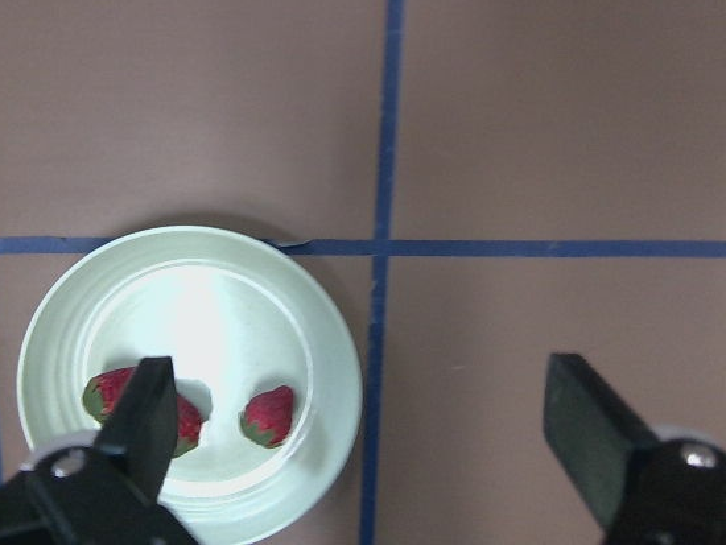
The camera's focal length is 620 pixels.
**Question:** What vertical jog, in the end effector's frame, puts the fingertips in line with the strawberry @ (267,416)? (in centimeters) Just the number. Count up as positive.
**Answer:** -10.4

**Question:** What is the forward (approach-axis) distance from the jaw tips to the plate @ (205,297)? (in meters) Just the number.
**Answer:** 0.197

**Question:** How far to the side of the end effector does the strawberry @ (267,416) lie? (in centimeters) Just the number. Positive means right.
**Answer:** -4.1

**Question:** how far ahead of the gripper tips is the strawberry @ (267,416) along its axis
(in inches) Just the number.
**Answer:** 6.6

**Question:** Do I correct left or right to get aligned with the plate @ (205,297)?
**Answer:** left

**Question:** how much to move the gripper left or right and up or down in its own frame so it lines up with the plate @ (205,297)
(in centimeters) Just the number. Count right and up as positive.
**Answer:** -8.0, -4.5

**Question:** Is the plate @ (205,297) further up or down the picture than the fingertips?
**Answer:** up

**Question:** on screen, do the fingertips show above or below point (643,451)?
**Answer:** above

